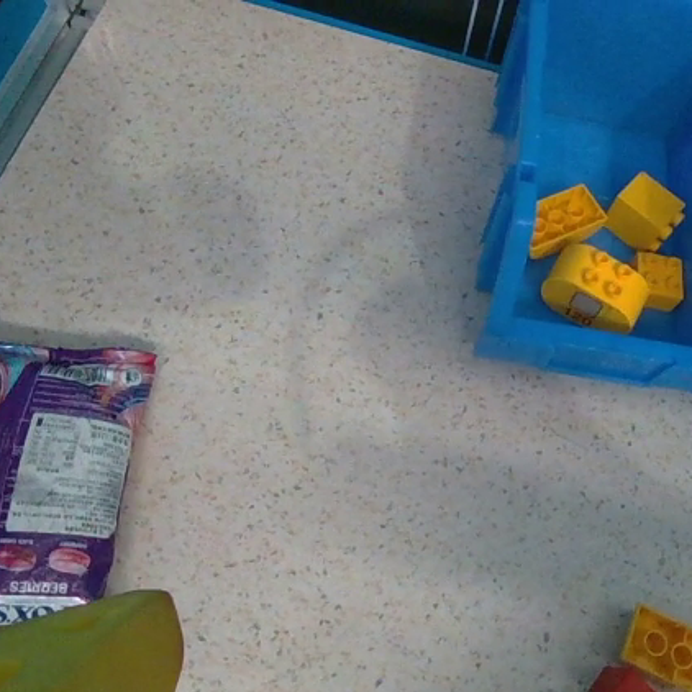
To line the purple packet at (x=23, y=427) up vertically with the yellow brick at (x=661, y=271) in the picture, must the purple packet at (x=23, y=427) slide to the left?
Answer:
no
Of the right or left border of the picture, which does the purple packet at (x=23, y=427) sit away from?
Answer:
right
